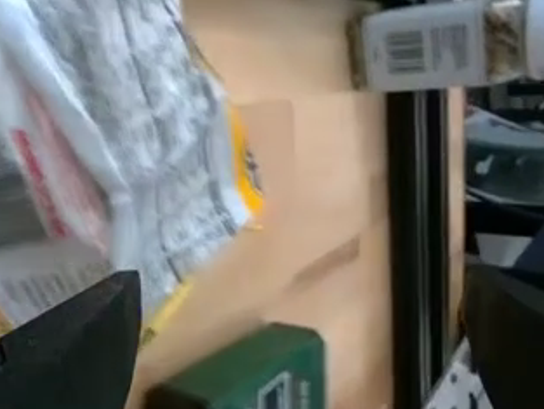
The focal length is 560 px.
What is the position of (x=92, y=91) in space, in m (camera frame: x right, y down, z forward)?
(-0.038, -0.024, 0.118)

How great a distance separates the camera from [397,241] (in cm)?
39.7

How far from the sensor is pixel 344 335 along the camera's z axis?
346mm

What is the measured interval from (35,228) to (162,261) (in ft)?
0.155

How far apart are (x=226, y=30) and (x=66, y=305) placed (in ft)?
0.554

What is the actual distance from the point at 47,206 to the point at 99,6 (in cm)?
4.3

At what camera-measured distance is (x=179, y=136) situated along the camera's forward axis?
0.148m

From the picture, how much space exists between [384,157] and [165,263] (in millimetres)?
246

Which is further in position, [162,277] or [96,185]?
[162,277]

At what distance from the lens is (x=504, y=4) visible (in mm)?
283

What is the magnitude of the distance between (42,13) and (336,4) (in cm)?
23.0

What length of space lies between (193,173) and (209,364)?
0.093 m

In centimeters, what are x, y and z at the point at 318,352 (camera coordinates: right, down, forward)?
(2.0, 6.5, 25.2)

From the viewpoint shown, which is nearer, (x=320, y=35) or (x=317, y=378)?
(x=317, y=378)

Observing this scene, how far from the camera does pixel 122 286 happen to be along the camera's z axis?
96 millimetres

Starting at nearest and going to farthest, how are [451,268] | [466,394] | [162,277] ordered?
[162,277] < [451,268] < [466,394]

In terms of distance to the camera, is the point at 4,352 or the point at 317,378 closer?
the point at 4,352

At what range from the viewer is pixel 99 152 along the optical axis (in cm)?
12.1

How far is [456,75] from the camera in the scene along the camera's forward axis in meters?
0.302

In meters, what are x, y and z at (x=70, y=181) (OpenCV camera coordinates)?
(-0.043, -0.005, 0.118)

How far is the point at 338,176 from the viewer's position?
1.061 ft

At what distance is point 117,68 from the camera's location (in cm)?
12.3

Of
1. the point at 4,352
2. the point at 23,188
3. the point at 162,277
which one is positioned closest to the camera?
the point at 4,352
